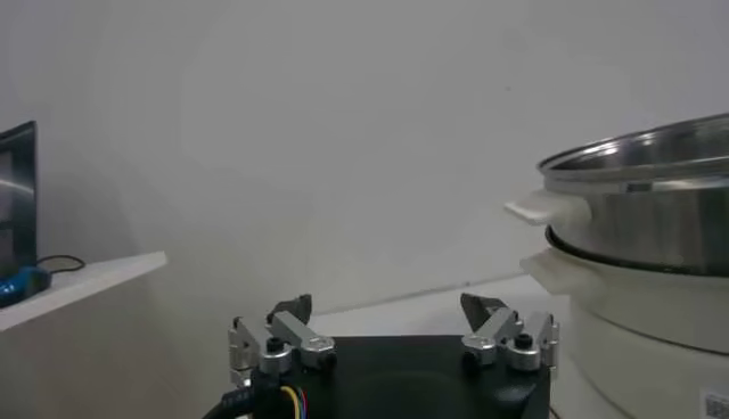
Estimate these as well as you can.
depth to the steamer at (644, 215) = 24.8 cm.
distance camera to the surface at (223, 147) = 69.4 cm.
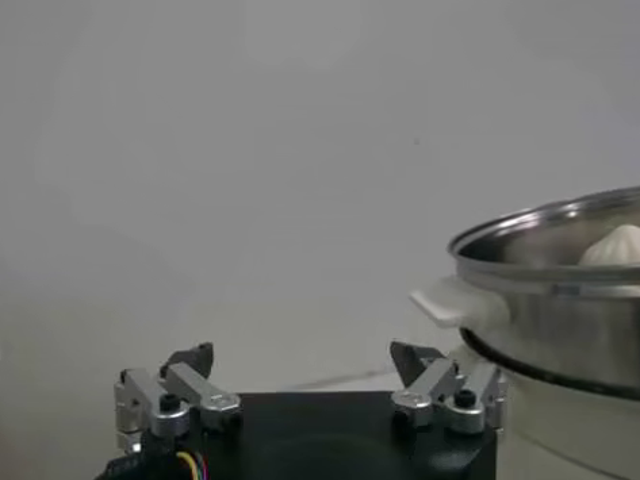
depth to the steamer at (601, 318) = 24.7 cm.
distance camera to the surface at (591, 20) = 63.9 cm.
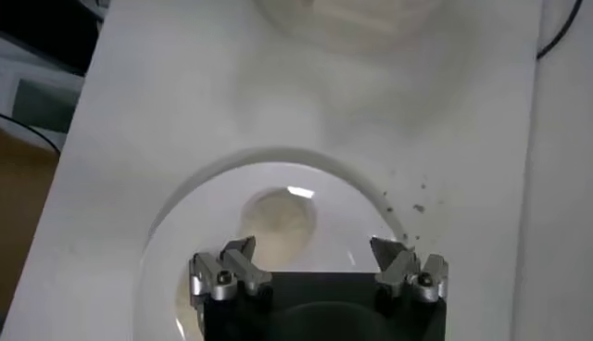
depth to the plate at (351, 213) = 37.5 cm.
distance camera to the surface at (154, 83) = 37.9 cm.
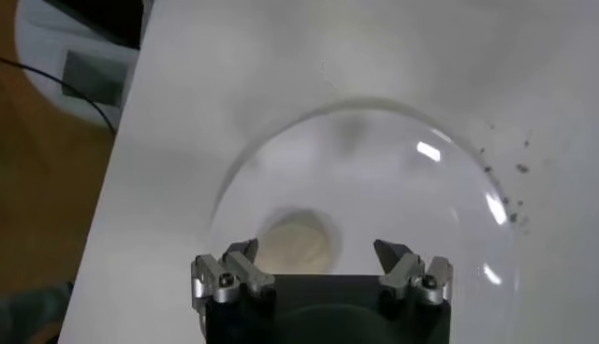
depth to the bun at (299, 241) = 31.8 cm.
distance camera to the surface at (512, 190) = 34.5 cm.
